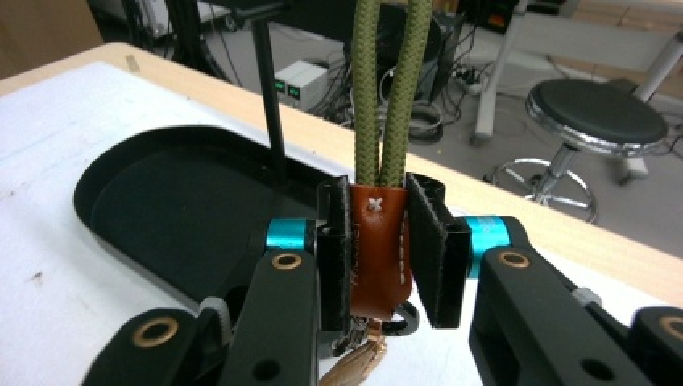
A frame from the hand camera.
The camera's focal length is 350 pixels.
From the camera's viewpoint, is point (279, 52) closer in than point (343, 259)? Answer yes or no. No.
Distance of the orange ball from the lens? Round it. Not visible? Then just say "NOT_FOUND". NOT_FOUND
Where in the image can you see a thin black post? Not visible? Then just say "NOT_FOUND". (271, 89)
